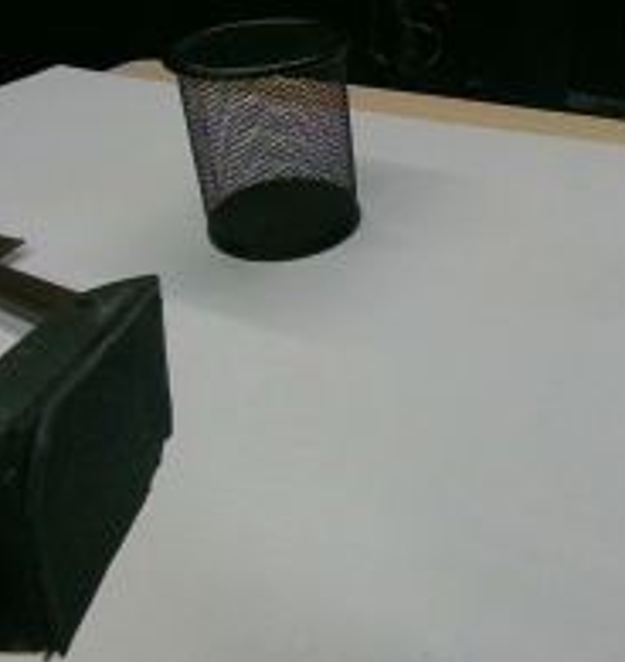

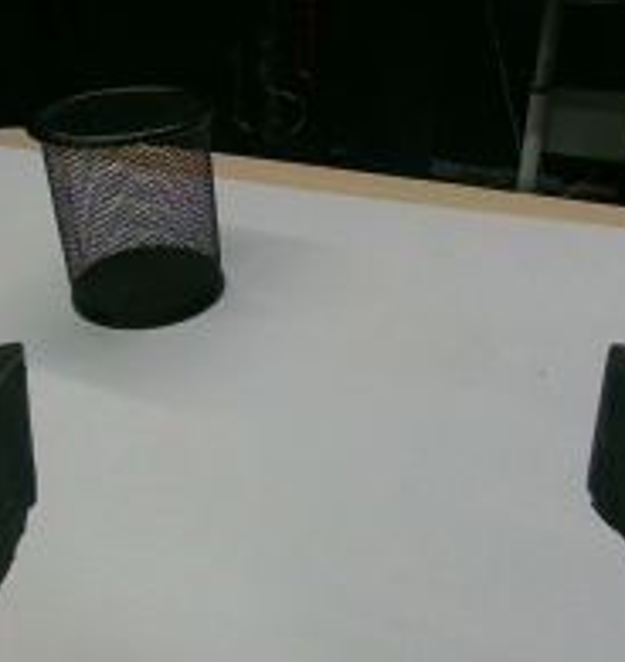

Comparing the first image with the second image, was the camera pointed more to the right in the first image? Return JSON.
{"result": "no"}
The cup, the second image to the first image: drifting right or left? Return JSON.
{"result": "right"}
